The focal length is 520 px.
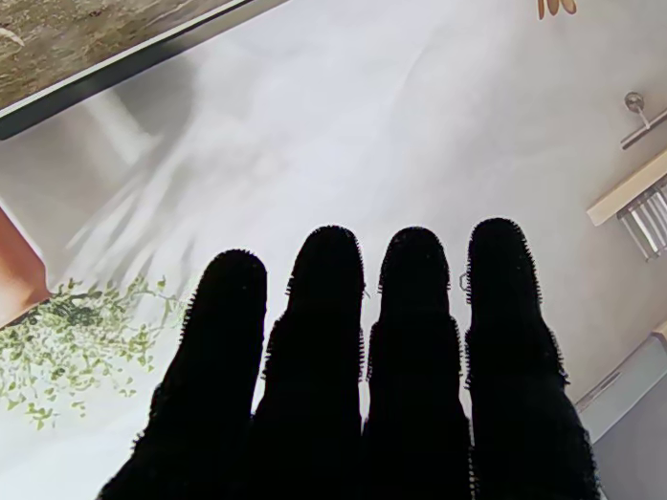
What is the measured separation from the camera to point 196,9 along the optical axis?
47.0cm

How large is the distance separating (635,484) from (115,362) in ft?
2.317

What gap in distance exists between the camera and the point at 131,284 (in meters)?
0.588

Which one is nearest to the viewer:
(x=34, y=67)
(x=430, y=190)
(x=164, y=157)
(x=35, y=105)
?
(x=34, y=67)

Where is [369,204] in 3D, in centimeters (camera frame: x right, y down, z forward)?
(4.6, -5.7, 63.7)

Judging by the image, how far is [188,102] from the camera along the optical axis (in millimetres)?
584

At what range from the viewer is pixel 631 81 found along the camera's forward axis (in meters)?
0.695

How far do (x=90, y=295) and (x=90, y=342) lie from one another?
0.158 ft

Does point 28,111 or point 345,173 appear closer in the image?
point 28,111

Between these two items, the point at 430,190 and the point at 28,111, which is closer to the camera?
the point at 28,111

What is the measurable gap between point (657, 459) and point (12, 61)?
88.9 cm

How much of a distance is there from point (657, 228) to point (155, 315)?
679 mm

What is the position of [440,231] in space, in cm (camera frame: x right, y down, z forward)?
(13.7, -2.4, 65.5)

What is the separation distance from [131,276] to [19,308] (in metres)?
0.101

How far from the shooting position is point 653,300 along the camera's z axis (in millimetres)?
711

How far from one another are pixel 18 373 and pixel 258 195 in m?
0.288

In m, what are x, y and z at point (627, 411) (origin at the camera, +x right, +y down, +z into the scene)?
(0.419, 0.232, 0.707)

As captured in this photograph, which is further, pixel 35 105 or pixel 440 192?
pixel 440 192

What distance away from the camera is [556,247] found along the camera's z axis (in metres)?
0.683

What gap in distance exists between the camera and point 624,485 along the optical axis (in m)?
0.716

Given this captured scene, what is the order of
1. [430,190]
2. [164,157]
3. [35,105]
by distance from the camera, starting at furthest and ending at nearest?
[430,190] > [164,157] > [35,105]

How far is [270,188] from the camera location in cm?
61.4

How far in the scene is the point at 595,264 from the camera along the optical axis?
0.694 m
